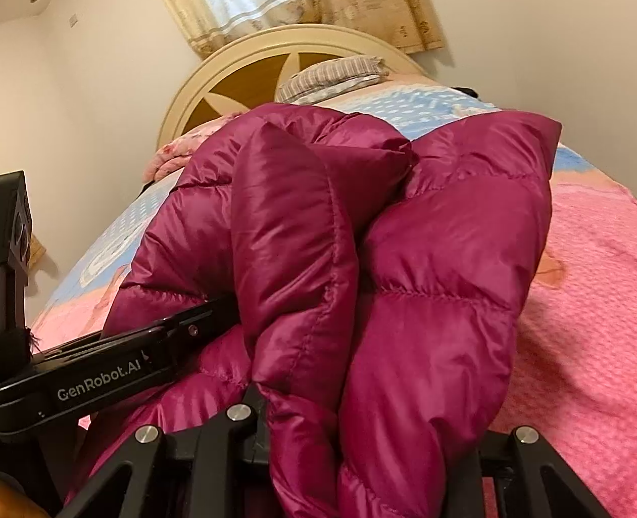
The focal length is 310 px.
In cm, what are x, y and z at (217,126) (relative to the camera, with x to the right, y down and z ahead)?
(-50.3, -65.9, 138.3)

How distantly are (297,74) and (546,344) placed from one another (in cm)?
170.8

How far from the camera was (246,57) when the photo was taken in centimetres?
150.3

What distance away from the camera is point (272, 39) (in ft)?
4.72

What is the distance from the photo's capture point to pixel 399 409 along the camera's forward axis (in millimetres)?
66

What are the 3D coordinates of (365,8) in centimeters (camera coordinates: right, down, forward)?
(23.7, -141.2, 130.7)

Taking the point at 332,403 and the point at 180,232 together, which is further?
the point at 180,232

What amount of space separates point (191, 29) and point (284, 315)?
209.8 centimetres

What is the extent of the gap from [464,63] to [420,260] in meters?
1.98

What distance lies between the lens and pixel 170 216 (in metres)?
0.15

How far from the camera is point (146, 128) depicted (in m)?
1.80

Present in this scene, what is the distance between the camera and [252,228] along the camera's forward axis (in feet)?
0.30

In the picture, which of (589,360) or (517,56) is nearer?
(589,360)

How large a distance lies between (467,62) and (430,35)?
0.943 feet

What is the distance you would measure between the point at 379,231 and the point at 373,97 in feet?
3.51

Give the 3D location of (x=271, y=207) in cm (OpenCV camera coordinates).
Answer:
(-1.4, -1.5, 9.3)

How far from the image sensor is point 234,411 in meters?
0.08

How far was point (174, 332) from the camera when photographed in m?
0.13

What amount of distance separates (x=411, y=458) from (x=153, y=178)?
5.691ft

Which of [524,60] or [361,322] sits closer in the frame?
[361,322]

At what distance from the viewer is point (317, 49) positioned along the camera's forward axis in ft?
4.79

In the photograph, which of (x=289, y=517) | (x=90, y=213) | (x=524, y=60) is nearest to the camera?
(x=289, y=517)

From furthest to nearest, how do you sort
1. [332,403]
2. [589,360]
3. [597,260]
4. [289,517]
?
1. [597,260]
2. [589,360]
3. [332,403]
4. [289,517]
